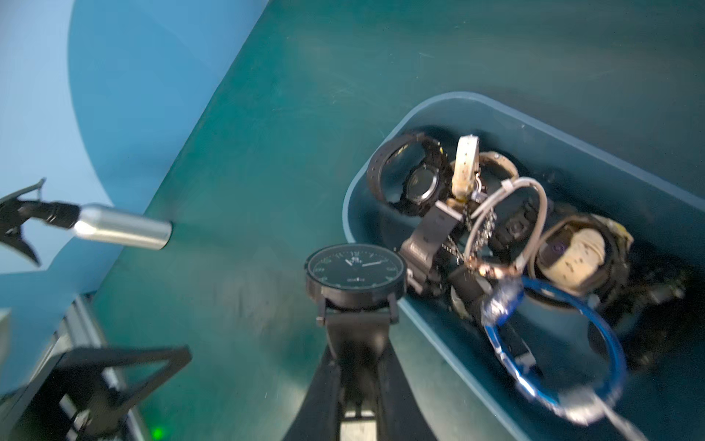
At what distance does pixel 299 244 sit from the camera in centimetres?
31.5

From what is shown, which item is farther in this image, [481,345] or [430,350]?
[430,350]

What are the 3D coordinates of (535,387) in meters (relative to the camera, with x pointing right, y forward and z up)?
(0.119, 0.158, -0.104)

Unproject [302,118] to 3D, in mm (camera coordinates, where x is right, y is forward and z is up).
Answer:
(-75, 379, 135)

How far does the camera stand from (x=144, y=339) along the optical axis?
376 millimetres

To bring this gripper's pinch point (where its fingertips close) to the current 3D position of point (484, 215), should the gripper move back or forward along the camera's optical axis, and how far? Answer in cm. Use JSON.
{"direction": "forward", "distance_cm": 8.8}

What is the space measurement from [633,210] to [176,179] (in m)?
0.61

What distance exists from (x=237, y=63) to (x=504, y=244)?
55.6cm

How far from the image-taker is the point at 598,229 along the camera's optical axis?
0.541 feet

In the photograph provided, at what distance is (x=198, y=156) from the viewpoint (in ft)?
1.50

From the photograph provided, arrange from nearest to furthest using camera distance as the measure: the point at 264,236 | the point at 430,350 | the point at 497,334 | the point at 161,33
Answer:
the point at 497,334 → the point at 430,350 → the point at 264,236 → the point at 161,33

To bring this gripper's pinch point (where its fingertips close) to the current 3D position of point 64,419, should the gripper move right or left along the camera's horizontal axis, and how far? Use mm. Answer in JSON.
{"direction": "left", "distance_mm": 204}

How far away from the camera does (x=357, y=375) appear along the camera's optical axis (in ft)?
0.27

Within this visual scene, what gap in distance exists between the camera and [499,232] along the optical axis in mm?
194

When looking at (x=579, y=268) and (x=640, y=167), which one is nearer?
(x=579, y=268)

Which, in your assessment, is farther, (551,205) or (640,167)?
(640,167)

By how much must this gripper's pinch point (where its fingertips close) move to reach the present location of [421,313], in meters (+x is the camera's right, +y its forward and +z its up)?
(0.047, 0.089, -0.019)

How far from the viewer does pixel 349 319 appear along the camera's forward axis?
0.08 m

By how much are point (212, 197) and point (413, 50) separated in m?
0.37

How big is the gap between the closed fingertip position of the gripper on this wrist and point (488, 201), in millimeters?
143

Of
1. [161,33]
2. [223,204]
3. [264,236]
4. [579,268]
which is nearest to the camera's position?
[579,268]

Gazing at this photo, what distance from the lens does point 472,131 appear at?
0.24 metres

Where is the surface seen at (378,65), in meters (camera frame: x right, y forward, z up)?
(0.038, 0.350, 0.194)

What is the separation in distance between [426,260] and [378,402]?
120 mm

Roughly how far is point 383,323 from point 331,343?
0.060 ft

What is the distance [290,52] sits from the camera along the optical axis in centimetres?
43.8

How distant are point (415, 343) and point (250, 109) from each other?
42.3 centimetres
